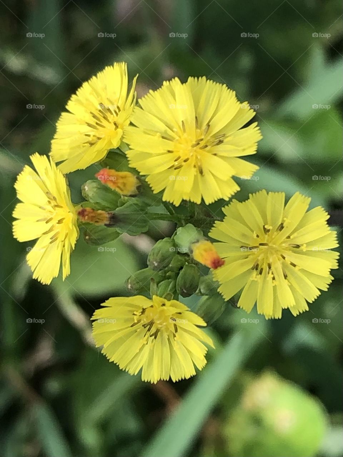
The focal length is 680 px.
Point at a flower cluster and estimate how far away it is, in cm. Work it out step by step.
Pixel: (180, 186)
Edges: (63, 113), (281, 316)
Size in pixels = sqrt((281 - 63)^2 + (316 - 113)^2) = 298 px
Real size: about 2.5 cm
Distance from the camera = focal length * real size / size in pixels = 680 * 2.5 / 298 = 5.7 cm
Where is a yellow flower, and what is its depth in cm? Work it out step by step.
Pixel: (192, 140)
Edges: (132, 121), (257, 166)
Size in pixels = sqrt((257 - 132)^2 + (166 - 121)^2) = 133 px
Real size: about 1.1 cm
Distance from the camera = focal length * real size / size in pixels = 680 * 1.1 / 133 = 5.6 cm
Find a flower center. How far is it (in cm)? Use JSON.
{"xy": [271, 250], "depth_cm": 5.8}
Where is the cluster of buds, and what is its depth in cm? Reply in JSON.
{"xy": [182, 271], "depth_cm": 5.5}
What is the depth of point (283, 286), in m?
0.058
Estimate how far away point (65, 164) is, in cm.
5.7
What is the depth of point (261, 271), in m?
0.057
